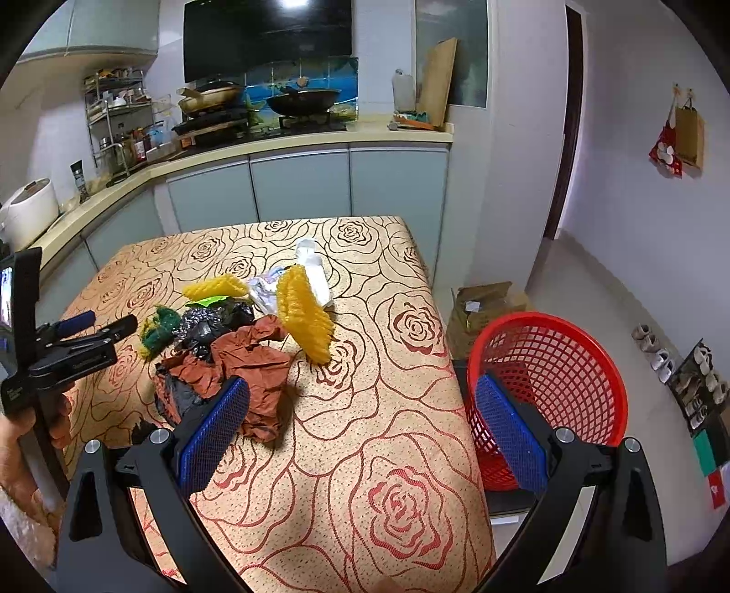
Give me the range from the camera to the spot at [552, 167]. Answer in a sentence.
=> The depth is 72.4 cm.
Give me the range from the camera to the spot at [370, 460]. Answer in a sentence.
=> The depth is 18.3 cm.
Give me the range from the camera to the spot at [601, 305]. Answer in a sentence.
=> The depth is 128.3 cm.
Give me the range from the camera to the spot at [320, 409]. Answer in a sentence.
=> The depth is 21.8 cm.
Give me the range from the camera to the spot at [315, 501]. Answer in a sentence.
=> The depth is 15.7 cm.
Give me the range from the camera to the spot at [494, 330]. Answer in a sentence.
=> The depth is 28.7 cm.
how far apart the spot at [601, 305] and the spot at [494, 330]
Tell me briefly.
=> Roughly 167.0 cm in a straight line.
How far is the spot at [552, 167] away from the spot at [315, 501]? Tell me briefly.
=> Looks like 106.9 cm.
